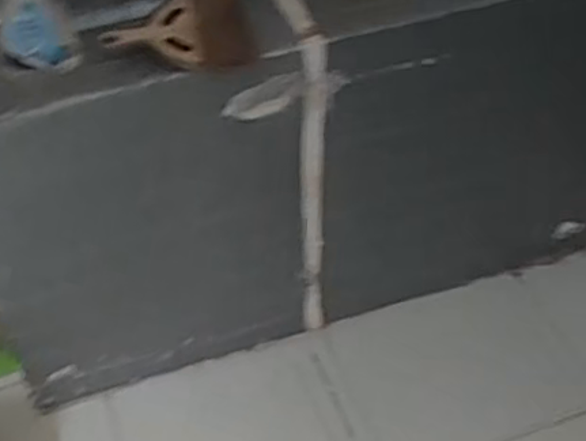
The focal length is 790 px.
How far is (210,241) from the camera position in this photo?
119.0cm

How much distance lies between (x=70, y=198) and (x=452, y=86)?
1.812ft

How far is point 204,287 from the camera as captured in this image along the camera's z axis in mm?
1263

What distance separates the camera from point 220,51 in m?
0.949

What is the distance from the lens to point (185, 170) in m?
1.054

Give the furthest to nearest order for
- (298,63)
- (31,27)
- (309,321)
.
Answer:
(309,321)
(298,63)
(31,27)

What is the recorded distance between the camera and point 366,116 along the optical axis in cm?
109.4

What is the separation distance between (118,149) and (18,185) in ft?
0.450

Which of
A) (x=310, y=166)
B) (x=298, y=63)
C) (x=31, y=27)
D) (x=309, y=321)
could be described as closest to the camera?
(x=31, y=27)

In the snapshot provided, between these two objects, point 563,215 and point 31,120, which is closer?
point 31,120

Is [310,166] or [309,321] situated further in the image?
[309,321]

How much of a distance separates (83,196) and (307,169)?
31.6 centimetres

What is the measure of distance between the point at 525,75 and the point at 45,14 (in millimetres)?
686

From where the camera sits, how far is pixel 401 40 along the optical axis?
3.366ft

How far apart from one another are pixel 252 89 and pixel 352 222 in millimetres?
339

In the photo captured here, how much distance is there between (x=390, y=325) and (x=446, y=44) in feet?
2.034

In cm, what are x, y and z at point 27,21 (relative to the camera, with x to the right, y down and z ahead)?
(-30.2, -22.7, 87.4)

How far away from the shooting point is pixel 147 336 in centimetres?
130.1

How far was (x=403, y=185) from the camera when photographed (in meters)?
1.231

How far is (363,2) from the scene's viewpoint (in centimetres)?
100.8

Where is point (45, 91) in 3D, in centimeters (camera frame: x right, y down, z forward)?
(-29.4, -15.3, 91.9)

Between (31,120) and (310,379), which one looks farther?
(310,379)

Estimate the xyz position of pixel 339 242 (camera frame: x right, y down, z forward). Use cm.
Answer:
(7.3, 3.5, 127.7)
